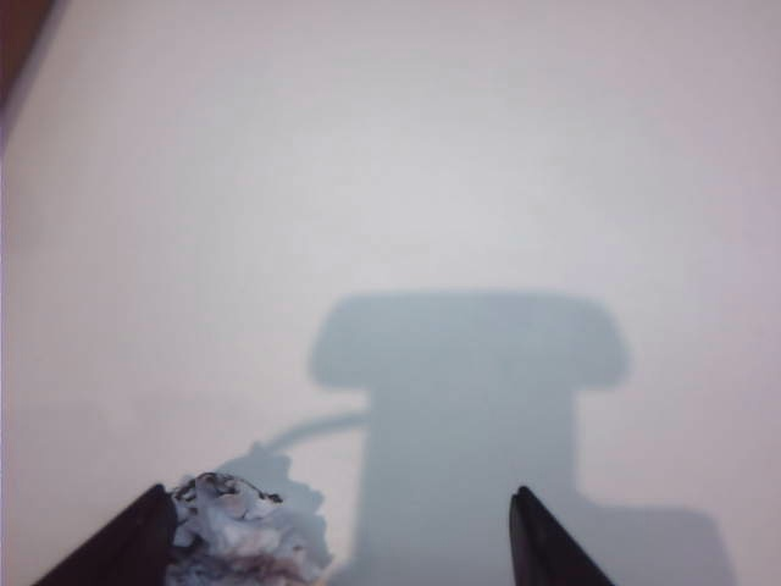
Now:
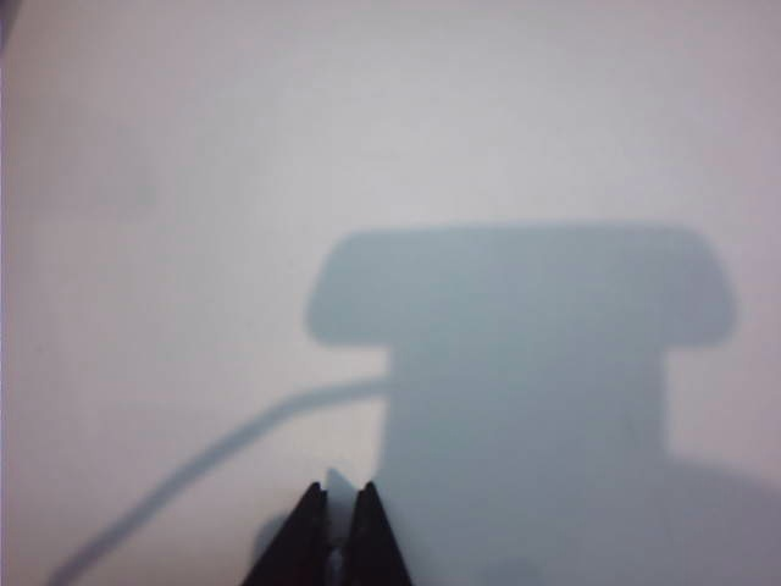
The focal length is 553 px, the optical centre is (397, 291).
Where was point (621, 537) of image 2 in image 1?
[484, 482]
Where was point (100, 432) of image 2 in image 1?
[93, 424]
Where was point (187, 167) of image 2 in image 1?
[166, 222]
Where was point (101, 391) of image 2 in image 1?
[95, 392]
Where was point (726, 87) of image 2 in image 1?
[552, 171]
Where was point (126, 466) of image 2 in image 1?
[114, 449]
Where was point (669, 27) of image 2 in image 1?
[514, 130]
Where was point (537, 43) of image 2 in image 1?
[425, 138]
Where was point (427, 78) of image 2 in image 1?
[348, 161]
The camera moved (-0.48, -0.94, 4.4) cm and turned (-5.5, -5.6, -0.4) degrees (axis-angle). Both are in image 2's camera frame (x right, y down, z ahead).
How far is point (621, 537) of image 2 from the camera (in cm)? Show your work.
In image 1: (484, 482)
Lens distortion: small
Without the rotation = (484, 482) rotated by (5.5, 5.6, 0.4) degrees = (536, 428)
Parallax in y = 428 − 537 = -109 px
Pixels from centre = 428 − 291 = 137 px
Depth = (focal length × move down − pixels from centre × move ahead) / parallax = (553 × (-0.94) − 137 × 4.4) / (-109) = (-519.82 − 602.8) / (-109) = -1122.62 / (-109) = 10.3 cm
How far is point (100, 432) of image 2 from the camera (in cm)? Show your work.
In image 1: (93, 424)
Lens distortion: small
Without the rotation = (93, 424) rotated by (5.5, 5.6, 0.4) degrees = (164, 362)
Parallax in y = 362 − 432 = -70 px
Pixels from centre = 362 − 291 = 71 px
Depth = (focal length × move down − pixels from centre × move ahead) / parallax = (553 × (-0.94) − 71 × 4.4) / (-70) = (-519.82 − 312.4) / (-70) = -832.22 / (-70) = 11.9 cm
